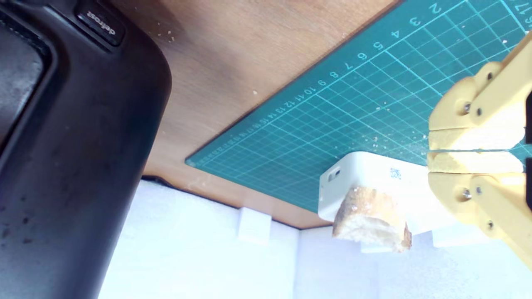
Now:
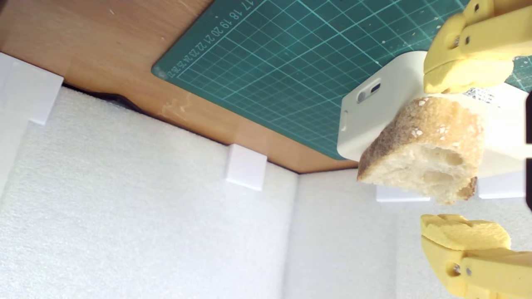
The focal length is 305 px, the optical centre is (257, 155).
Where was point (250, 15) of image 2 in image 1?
[252, 135]
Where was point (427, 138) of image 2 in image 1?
[360, 211]
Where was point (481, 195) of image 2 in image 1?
[435, 245]
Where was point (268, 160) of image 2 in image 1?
[273, 219]
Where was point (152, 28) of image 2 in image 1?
[189, 140]
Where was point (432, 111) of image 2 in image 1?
[361, 195]
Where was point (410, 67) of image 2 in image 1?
[354, 162]
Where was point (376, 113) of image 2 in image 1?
[338, 190]
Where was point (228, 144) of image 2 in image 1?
[239, 208]
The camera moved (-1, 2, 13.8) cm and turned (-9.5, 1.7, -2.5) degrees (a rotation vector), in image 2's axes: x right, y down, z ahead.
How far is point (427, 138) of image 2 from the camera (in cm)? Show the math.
In image 1: (360, 211)
Lens distortion: small
Without the rotation = (360, 211) rotated by (9.5, -1.7, 2.5) degrees = (347, 164)
Disparity in x = 347 - 427 = -80 px
Pixels from centre = 347 - 257 = 90 px
Depth = (focal length * move right - pixels from centre * move ahead) / disparity = (305 * (-1) - 90 * 13.8) / (-80) = (-305 - 1242) / (-80) = -1547 / (-80) = 19.3 cm
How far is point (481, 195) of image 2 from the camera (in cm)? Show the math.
In image 1: (435, 245)
Lens distortion: small
Without the rotation = (435, 245) rotated by (9.5, -1.7, 2.5) degrees = (414, 198)
Disparity in x = 414 - 481 = -67 px
Pixels from centre = 414 - 257 = 157 px
Depth = (focal length * move right - pixels from centre * move ahead) / disparity = (305 * (-1) - 157 * 13.8) / (-67) = (-305 - 2166.6) / (-67) = -2471.6 / (-67) = 36.9 cm
